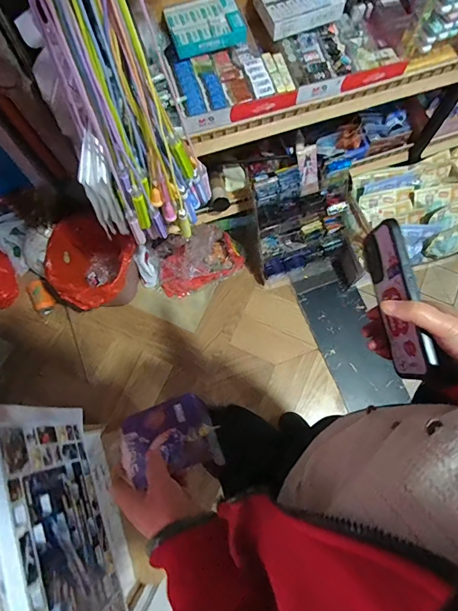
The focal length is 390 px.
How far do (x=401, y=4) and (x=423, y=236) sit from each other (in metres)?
0.613

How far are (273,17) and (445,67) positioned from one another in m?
0.433

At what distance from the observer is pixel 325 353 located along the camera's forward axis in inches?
52.11

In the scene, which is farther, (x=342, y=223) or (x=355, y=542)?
(x=342, y=223)

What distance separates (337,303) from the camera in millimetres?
1359

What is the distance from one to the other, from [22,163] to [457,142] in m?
1.367

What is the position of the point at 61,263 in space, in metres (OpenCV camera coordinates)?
(-0.517, -0.131, 1.215)

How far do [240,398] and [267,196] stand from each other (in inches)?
26.30

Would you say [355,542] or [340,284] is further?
[340,284]

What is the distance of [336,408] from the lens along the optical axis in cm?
127.6

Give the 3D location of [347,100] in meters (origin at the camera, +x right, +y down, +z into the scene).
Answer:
(0.285, -0.492, 0.929)

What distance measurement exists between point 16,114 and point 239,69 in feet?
1.962

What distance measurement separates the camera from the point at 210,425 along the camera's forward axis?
498 millimetres

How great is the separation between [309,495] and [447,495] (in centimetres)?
14.2

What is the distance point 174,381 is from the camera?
1313 mm

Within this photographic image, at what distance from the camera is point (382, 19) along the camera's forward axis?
0.957 m

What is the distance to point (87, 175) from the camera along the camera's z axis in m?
0.762

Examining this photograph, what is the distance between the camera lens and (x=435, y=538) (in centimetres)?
17.7

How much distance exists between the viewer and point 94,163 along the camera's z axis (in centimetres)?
75.6

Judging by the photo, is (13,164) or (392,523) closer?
(392,523)

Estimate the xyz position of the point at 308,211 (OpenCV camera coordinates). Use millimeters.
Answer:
(242, -283, 1166)

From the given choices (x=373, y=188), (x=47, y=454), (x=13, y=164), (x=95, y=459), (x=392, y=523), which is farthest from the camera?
(x=373, y=188)

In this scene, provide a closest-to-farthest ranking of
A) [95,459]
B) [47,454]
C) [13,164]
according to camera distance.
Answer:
[47,454] < [95,459] < [13,164]
